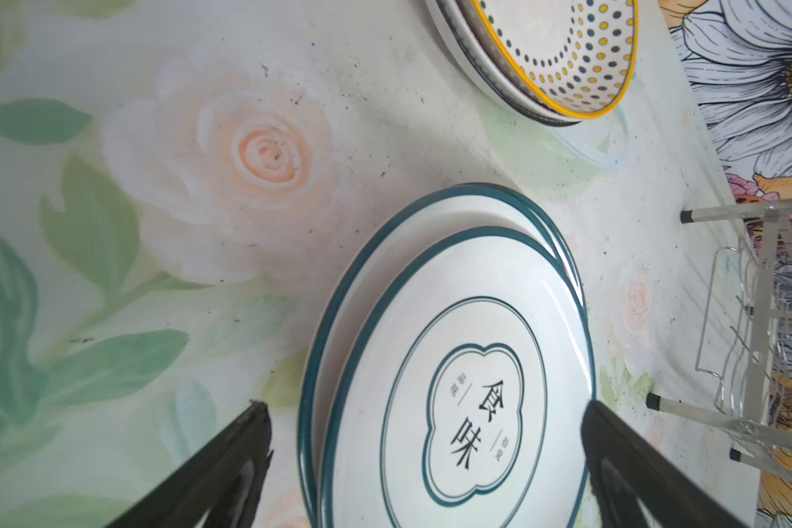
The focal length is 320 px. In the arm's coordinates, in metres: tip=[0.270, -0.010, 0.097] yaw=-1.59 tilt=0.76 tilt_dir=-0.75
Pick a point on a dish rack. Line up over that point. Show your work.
Dish rack: at (757, 409)
Going straight down, the gripper lands at: (375, 385)
Error right in the picture: about 0.374 m
Error up in the picture: about -0.084 m
Picture right, in the arm's axes = (cos(yaw), sin(yaw)) = (cos(-1.59), sin(-1.59)) = (-0.019, -1.000)
Picture up, in the arm's axes = (-sin(yaw), cos(yaw)) = (1.000, -0.019)
Move = error right * picture right + error up * picture up = 0.374 * (-0.019, -1.000) + (-0.084) * (1.000, -0.019) = (-0.091, -0.372) m
New position = tip + move = (0.270, -0.010) + (-0.091, -0.372) = (0.179, -0.382) m
Length of the move = sqrt((-0.091)^2 + (-0.372)^2) = 0.383 m
Lined up to begin with (within 0.02 m)? 0.383 >= 0.02, so no
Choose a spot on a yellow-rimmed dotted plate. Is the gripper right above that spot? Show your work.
Yellow-rimmed dotted plate: at (554, 21)
Going straight down, the gripper lands at: (375, 385)
Error right in the picture: about 0.148 m
Error up in the picture: about 0.211 m
Picture right, in the arm's axes = (cos(yaw), sin(yaw)) = (cos(-1.59), sin(-1.59)) = (-0.019, -1.000)
Picture up, in the arm's axes = (-sin(yaw), cos(yaw)) = (1.000, -0.019)
Move = error right * picture right + error up * picture up = 0.148 * (-0.019, -1.000) + 0.211 * (1.000, -0.019) = (0.208, -0.152) m
New position = tip + move = (0.270, -0.010) + (0.208, -0.152) = (0.478, -0.162) m
Length of the move = sqrt(0.208^2 + (-0.152)^2) = 0.258 m
Lined up (within 0.02 m)? 0.258 >= 0.02, so no
